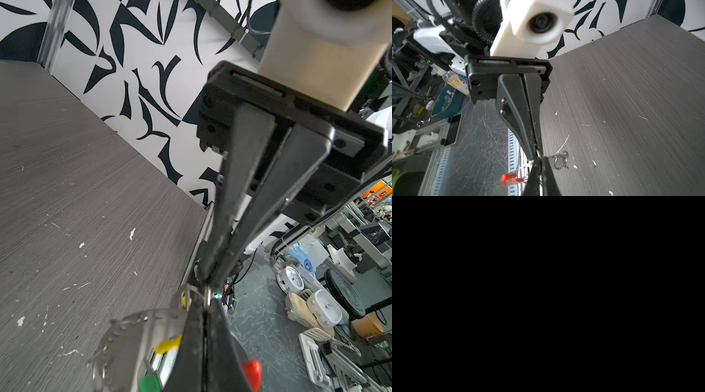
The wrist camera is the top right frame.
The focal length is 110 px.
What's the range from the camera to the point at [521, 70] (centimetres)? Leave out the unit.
12.0
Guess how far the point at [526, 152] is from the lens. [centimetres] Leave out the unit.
10.6
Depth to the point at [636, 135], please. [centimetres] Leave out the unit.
34.4
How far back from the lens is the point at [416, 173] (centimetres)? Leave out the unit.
55.1
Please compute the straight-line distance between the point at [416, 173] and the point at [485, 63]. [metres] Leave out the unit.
0.822
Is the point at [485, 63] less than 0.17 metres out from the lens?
yes
